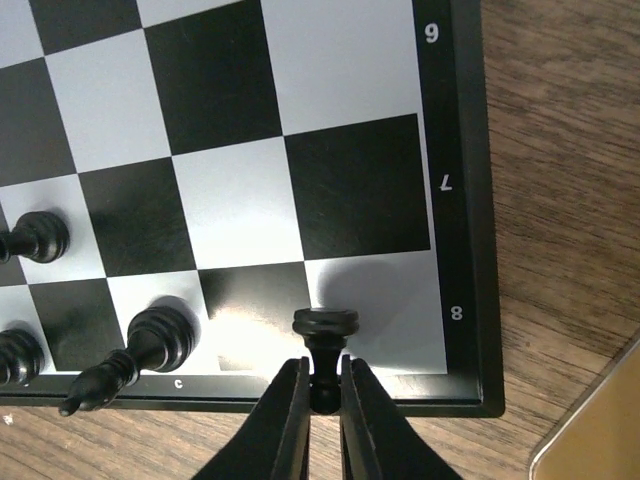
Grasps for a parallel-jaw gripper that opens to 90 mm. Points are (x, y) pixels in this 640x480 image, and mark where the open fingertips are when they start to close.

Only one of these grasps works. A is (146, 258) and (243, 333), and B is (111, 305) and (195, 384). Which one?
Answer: B

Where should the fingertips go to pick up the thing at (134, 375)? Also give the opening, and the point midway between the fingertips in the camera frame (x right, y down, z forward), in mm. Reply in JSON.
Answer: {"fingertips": [[76, 272], [227, 423]], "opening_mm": 59, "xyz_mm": [-46, 30, 108]}

